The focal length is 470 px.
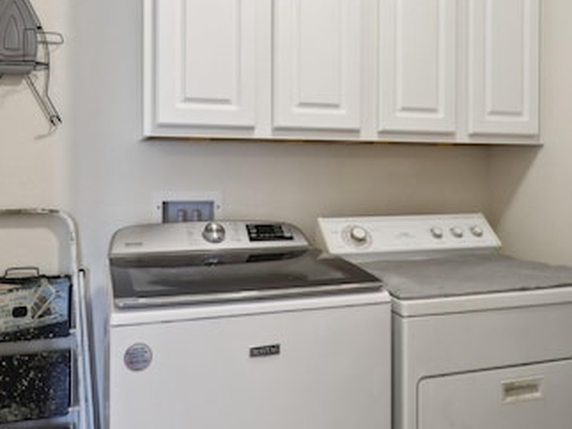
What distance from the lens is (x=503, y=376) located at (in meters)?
1.45

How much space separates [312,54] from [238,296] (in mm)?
885

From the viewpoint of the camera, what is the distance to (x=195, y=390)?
3.95 feet

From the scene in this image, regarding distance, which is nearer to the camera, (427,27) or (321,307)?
(321,307)

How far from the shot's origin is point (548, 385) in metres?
1.50

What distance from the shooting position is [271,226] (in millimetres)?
1800

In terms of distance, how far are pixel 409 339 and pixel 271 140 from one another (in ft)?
2.86

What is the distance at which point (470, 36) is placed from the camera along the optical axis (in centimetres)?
178

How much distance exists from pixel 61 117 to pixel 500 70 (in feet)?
5.58

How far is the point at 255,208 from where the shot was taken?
1.94m

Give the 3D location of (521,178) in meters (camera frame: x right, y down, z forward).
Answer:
(1.01, -0.17, 2.09)

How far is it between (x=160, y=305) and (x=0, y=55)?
1.09 meters

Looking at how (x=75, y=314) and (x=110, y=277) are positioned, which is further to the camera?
(x=75, y=314)

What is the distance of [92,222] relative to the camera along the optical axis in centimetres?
174

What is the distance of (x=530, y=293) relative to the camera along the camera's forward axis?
1.47 metres

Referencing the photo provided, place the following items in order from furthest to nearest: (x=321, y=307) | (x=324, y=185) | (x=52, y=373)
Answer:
(x=324, y=185), (x=52, y=373), (x=321, y=307)

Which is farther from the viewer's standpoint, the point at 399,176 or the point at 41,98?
the point at 399,176

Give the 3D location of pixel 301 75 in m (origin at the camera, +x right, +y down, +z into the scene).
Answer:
(0.05, -0.49, 1.61)

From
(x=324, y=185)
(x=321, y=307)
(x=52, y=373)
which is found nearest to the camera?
(x=321, y=307)

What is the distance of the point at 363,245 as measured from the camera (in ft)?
6.09

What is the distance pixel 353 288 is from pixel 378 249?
541 millimetres

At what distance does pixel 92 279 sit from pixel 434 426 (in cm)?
123

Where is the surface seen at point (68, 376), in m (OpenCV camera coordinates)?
(-0.74, 0.54, 1.64)
